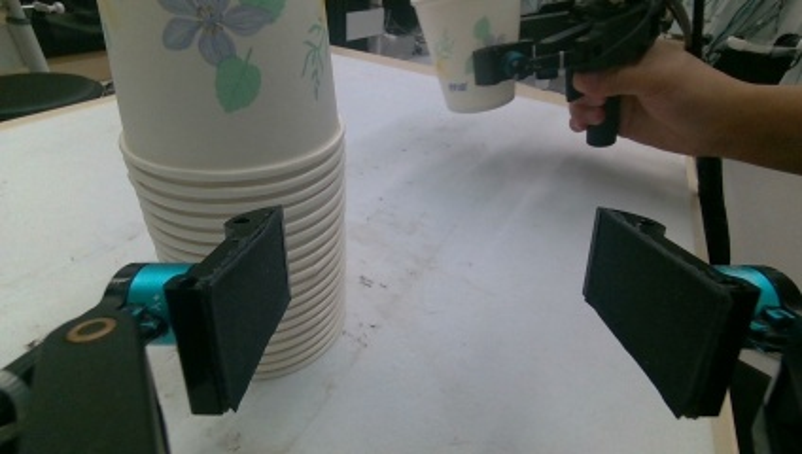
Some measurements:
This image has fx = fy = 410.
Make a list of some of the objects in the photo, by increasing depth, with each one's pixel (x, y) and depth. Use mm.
- stack of paper cups: [227, 108], 109 mm
- black round stool: [34, 91], 944 mm

